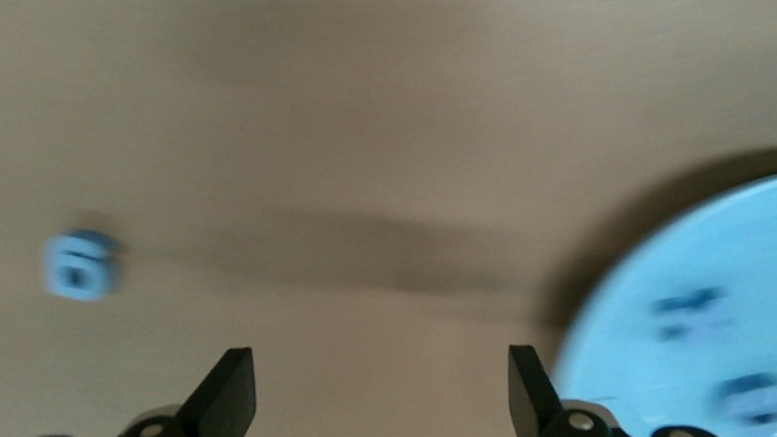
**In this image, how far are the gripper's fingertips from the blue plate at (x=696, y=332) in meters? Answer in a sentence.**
That's about 0.14 metres.

